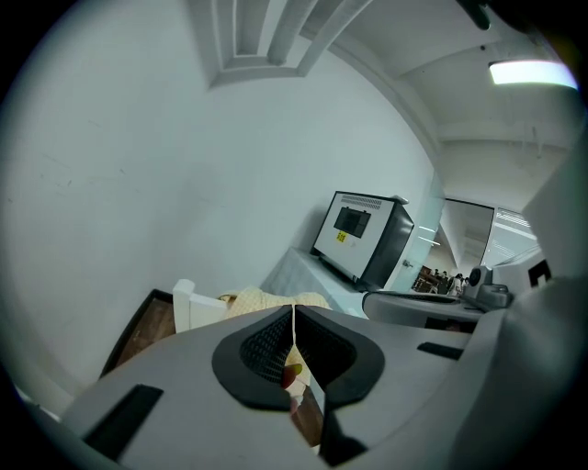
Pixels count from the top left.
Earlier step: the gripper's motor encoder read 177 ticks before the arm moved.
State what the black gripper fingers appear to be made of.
Plastic or rubber
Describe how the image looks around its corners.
Dark, with fisheye vignetting
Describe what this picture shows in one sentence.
A fisheye view past a black two-fingered gripper shows a white-walled room with a boxy black-and-white machine on a table and an open doorway to the right.
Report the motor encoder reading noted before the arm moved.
177 ticks
Determine whether point <367, 167> is positioned at a distance of less than 2.1 m from the camera.
yes
